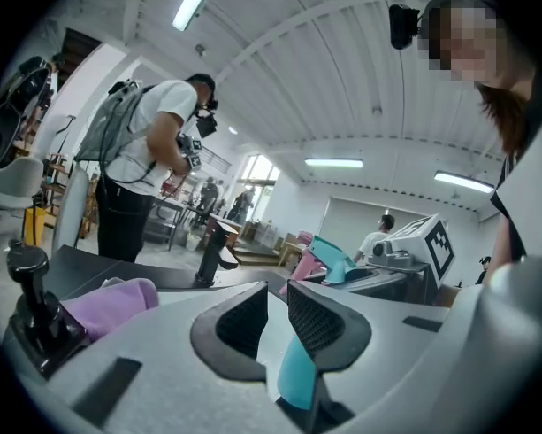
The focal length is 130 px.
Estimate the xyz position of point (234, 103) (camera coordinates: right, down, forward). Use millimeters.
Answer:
(-711, -2189, 2069)

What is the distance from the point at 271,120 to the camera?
227.5 cm

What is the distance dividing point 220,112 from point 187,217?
2.42 meters

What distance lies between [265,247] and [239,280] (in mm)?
3934

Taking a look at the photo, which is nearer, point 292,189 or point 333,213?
point 333,213

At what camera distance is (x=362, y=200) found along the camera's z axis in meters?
3.37

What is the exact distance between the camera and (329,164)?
7.770 feet

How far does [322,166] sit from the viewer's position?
10.773 ft

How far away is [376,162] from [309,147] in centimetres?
143.7

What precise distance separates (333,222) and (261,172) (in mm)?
3268

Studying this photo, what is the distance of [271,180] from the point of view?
4.93m

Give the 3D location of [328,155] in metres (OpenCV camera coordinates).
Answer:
(1.279, -1.375, 2.683)

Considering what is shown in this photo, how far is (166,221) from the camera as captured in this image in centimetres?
196.8

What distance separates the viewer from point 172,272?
326mm

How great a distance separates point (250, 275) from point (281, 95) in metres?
2.41

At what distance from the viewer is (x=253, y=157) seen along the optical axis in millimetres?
5428

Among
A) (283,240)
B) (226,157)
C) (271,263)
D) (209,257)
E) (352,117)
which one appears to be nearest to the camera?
(209,257)

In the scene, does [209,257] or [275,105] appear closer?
[209,257]

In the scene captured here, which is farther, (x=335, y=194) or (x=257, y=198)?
(x=257, y=198)

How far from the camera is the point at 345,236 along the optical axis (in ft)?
11.78

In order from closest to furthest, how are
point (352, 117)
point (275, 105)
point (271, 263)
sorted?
point (352, 117)
point (275, 105)
point (271, 263)

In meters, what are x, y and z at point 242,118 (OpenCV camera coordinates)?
(-0.613, -2.101, 2.436)

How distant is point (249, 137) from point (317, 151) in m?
1.54
